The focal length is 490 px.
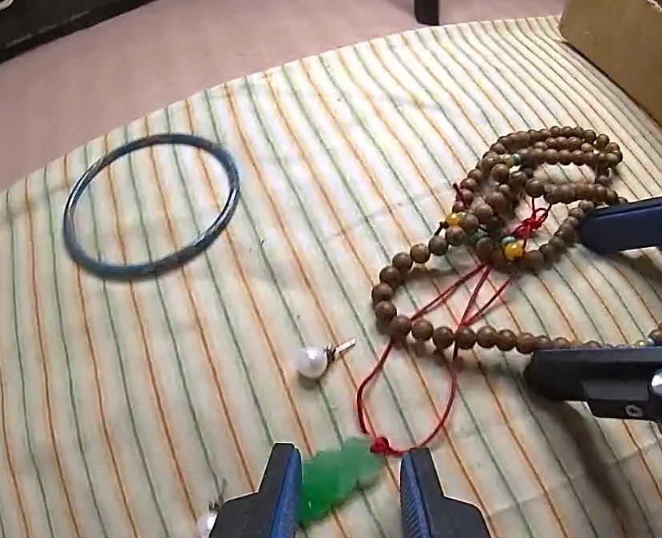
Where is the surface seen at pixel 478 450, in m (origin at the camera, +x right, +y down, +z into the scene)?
(0.042, 0.050, 0.128)

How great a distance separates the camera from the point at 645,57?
0.199m

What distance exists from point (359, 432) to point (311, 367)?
23 mm

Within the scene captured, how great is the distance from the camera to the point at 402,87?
0.214 metres

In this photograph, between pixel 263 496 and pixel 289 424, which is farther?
pixel 289 424

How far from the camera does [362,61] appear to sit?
0.738ft

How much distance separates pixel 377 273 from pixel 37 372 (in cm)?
11.7

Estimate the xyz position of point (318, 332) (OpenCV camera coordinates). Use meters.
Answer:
(-0.004, 0.019, 0.148)

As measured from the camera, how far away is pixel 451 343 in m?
0.143

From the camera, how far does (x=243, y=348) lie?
0.475 feet

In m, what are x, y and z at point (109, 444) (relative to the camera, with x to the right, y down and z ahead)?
(-0.065, 0.049, 0.127)

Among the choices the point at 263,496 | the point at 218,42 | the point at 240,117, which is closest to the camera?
the point at 263,496

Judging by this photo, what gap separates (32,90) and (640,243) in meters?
0.306

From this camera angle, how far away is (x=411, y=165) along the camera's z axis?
0.186 metres

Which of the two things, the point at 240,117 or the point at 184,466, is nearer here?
the point at 184,466

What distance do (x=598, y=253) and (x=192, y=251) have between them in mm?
148

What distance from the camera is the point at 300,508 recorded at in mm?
118

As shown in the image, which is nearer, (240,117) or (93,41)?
(240,117)

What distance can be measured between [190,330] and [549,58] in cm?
23.5

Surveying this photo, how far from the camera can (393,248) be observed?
0.543 feet

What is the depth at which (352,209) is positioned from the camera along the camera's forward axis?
174 millimetres

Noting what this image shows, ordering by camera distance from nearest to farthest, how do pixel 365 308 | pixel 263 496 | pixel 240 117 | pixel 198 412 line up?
pixel 263 496
pixel 198 412
pixel 365 308
pixel 240 117
